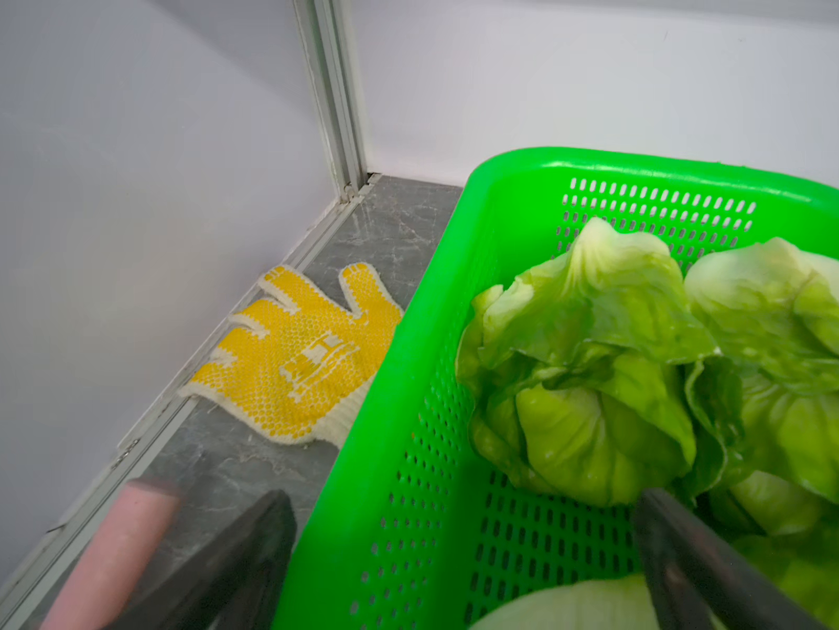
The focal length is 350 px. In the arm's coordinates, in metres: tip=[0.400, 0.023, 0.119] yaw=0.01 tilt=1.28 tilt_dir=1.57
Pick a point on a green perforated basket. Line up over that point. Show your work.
Green perforated basket: at (426, 543)
Where the gripper would land: (451, 595)
Gap right in the image ≈ -0.012 m
Gap up in the image ≈ 0.013 m
Image right, in the arm's axes = (cos(yaw), sin(yaw)) = (cos(0.01), sin(0.01)) = (1.000, 0.010)
Image up, in the arm's axes = (-sin(yaw), cos(yaw)) = (-0.010, 1.000)
Move = gap right × image right + gap up × image up = -0.012 × (1.000, 0.010) + 0.013 × (-0.010, 1.000) = (-0.012, 0.013) m
New position = tip + move = (0.400, 0.023) + (-0.012, 0.013) = (0.388, 0.036) m
Distance to move = √((-0.012)² + 0.013²) = 0.018 m
Lined up already (within 0.02 m)? 0.018 < 0.02, so yes
